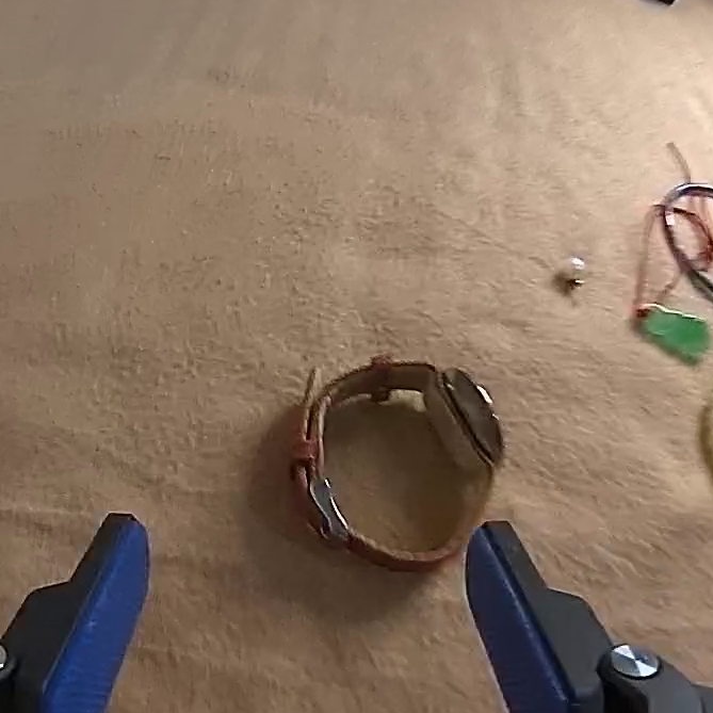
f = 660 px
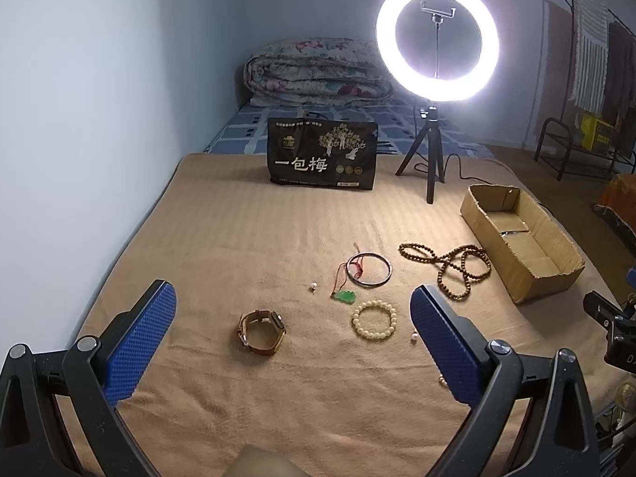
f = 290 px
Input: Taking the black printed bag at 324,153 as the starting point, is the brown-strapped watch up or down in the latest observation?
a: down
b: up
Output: a
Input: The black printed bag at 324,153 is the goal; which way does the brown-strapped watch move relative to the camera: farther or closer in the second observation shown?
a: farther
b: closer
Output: a
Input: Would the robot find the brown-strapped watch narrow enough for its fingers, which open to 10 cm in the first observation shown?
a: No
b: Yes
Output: b
